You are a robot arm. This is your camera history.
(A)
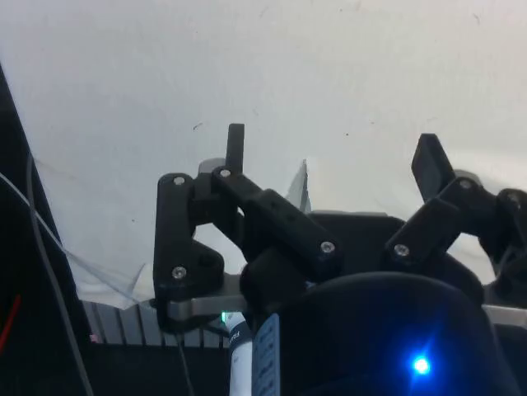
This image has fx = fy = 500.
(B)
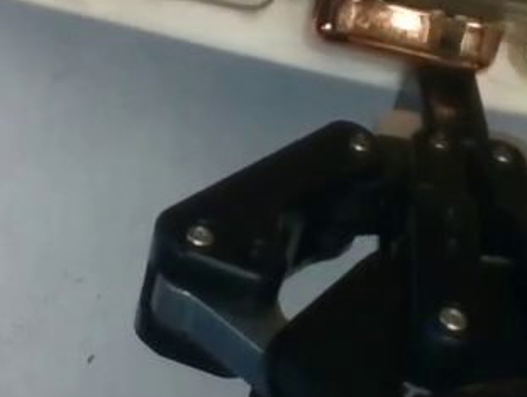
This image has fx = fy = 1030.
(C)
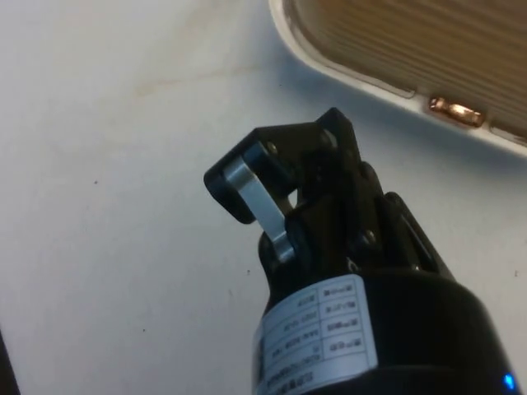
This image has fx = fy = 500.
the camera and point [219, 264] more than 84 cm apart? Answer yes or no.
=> No
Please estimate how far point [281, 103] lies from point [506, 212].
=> 26.4 cm
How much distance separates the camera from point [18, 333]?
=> 62.2 cm
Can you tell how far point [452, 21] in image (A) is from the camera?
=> 54.8 cm
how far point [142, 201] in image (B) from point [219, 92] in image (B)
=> 5.5 cm
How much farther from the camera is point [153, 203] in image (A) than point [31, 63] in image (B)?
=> 33.7 cm
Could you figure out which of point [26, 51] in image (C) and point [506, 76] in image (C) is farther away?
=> Point [26, 51] in image (C)
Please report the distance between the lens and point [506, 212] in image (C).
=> 53.0 cm
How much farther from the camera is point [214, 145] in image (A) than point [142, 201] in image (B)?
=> 24.6 cm
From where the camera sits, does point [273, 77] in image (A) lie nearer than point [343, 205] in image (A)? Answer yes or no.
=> Yes
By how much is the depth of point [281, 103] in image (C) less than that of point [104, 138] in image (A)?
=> 12.5 cm
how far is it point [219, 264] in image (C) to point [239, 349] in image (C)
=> 10.4 cm
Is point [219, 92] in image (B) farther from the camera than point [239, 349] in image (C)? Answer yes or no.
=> No
